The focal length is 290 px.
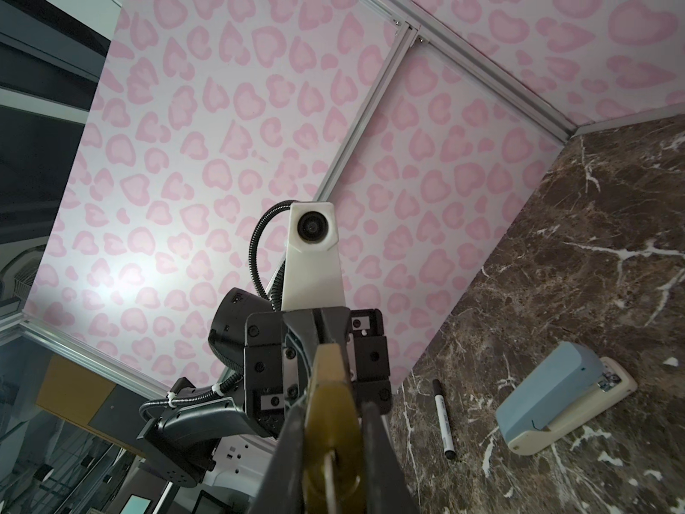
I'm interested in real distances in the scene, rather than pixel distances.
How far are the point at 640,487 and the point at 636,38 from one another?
0.509 meters

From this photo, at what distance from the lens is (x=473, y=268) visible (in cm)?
73.7

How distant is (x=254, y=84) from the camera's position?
24.94 inches

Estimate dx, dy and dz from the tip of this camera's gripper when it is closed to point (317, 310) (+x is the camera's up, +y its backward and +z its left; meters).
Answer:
(0.017, -0.103, 0.012)

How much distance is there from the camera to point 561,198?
0.547m

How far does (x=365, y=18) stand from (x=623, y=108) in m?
0.500

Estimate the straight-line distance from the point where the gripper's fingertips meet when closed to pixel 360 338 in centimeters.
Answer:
12.2

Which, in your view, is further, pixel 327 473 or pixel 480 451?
pixel 480 451

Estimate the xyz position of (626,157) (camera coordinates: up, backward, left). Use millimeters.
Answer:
(146, -469, -441)

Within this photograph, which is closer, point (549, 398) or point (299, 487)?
point (299, 487)

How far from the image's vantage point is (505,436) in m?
0.369

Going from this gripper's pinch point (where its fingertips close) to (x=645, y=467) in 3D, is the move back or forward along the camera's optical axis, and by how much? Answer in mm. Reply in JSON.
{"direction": "forward", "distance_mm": 188}

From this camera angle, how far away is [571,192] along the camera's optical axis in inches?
21.03

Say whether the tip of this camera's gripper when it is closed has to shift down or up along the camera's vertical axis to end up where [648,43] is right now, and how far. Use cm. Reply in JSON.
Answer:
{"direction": "up", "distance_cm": 32.0}

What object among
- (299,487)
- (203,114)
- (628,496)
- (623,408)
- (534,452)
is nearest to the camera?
(299,487)

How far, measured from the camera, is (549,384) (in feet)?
1.096

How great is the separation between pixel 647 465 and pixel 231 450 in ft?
1.628

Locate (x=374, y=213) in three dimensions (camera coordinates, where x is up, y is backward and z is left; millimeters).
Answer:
(97, -705, -77)

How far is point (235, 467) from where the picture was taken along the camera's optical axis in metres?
0.430

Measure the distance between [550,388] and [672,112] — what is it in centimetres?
43.6

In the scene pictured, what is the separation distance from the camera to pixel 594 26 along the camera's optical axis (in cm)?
42.6

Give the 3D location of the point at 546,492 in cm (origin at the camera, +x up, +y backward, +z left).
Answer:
(-25.4, -34.1, -23.4)

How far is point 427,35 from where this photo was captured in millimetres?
592

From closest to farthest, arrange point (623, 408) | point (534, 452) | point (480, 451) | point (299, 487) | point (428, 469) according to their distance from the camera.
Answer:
point (299, 487) < point (623, 408) < point (534, 452) < point (480, 451) < point (428, 469)

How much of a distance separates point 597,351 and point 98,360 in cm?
103.6

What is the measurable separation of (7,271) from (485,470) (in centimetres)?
308.1

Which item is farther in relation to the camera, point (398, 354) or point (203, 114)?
point (398, 354)
